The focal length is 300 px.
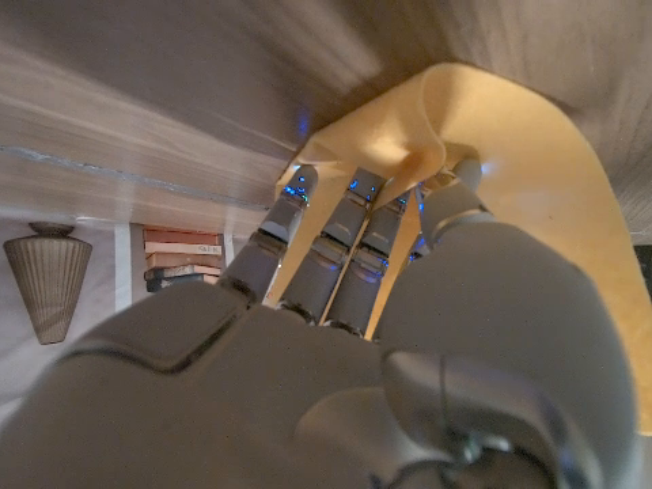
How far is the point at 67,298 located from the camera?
387 mm

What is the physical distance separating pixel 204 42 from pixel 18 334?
432mm

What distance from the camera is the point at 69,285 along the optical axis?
15.37 inches

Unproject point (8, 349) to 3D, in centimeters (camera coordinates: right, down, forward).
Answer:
(-34.6, 10.7, 34.8)

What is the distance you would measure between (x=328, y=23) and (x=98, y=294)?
45.9cm

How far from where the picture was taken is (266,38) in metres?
0.086

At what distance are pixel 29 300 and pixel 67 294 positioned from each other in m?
0.033

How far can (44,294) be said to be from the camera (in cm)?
37.3

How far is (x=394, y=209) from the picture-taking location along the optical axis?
0.398 ft

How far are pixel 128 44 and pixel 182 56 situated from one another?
0.045 feet

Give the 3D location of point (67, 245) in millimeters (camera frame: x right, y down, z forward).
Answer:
(-318, 1, 391)

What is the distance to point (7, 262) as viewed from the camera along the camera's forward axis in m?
0.353

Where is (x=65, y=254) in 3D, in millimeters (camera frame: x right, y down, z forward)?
(-319, 12, 390)

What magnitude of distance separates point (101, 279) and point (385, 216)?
0.438 m

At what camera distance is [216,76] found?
3.99 inches

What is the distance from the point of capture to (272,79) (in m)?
0.102

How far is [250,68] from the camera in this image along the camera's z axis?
9.7 centimetres
